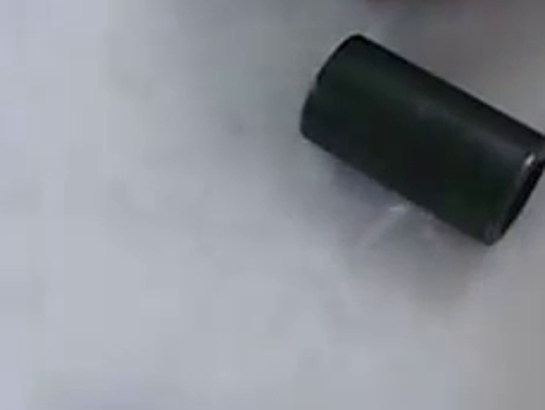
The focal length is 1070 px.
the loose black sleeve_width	2 cm
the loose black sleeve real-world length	4 cm
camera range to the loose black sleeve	16 cm
